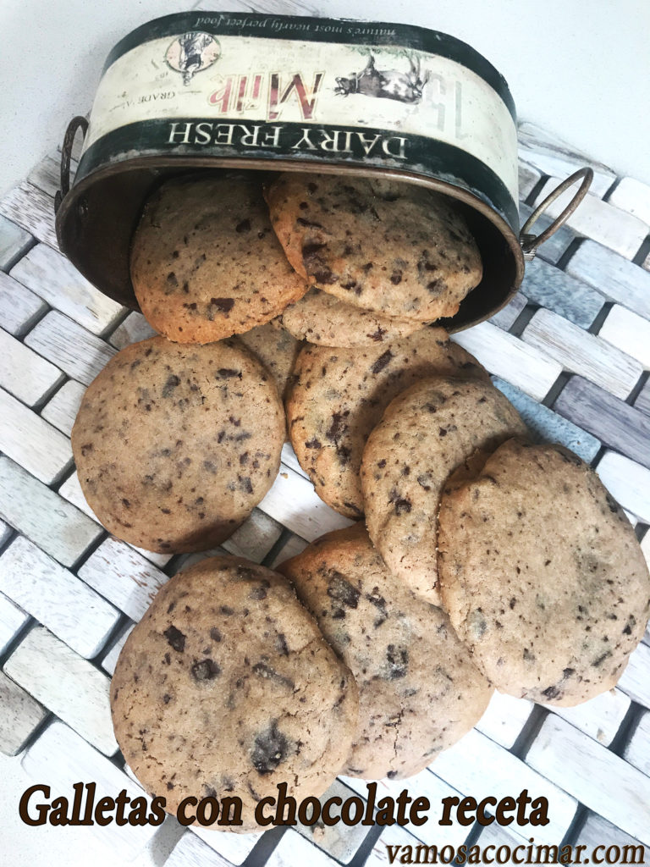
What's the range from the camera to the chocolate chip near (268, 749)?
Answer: Roughly 0.30m from the viewpoint.
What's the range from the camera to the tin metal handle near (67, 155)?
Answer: Roughly 0.32m from the viewpoint.
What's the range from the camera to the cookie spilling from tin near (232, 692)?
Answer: Roughly 0.30m from the viewpoint.
